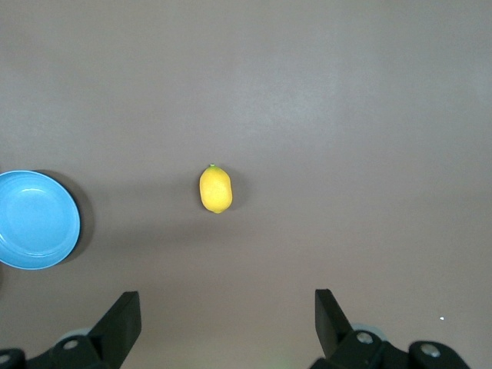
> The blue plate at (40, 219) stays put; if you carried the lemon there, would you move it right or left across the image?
left
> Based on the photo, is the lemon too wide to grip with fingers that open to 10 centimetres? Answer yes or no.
no
